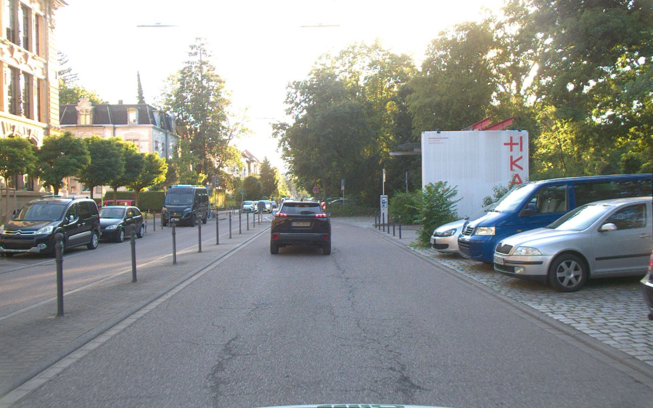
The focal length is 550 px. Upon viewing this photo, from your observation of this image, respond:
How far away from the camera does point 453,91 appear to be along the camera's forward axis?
30.5 meters

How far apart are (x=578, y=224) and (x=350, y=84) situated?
167 feet

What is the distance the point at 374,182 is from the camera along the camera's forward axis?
49.6 meters

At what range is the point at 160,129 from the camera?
7120 cm

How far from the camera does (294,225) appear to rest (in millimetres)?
15036

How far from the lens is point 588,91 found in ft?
85.4

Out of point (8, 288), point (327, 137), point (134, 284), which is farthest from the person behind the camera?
point (327, 137)

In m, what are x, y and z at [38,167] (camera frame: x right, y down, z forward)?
(-17.22, -1.86, 32.25)

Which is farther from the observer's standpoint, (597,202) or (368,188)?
(368,188)

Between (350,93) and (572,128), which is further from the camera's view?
(350,93)

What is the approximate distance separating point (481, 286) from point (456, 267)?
248cm

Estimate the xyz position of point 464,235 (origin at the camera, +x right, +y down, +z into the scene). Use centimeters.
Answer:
(303, 75, 1253)

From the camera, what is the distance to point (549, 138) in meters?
56.5

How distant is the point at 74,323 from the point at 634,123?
89.2 ft

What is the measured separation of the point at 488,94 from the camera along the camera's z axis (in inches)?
1287

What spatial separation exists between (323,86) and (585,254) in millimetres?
42841

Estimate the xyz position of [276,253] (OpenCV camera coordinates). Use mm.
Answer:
(-1552, 1410, 15425)

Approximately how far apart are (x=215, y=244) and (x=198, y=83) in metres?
65.3

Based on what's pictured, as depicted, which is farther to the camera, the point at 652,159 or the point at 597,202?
the point at 652,159

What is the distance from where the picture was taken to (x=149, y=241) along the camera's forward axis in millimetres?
23067

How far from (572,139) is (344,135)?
76.8 feet

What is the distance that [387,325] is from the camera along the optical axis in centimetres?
686

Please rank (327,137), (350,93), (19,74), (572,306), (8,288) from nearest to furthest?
(572,306) → (8,288) → (19,74) → (327,137) → (350,93)
